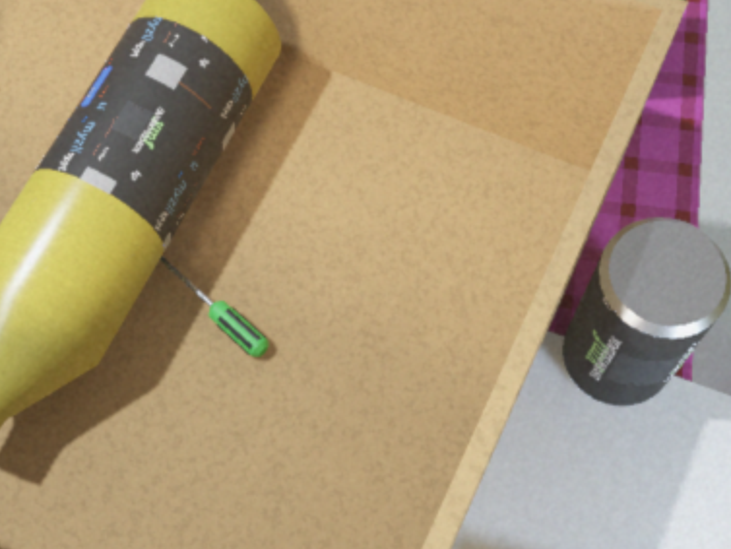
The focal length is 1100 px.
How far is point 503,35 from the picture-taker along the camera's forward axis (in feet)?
2.095

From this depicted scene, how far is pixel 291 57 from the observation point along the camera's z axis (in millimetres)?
755

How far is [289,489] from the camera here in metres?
0.633

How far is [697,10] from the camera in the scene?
77.3 centimetres

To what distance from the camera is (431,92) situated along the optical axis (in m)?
0.720

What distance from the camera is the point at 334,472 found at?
25.09 inches

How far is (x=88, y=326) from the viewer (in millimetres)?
604

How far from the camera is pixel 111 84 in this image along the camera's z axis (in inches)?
25.35
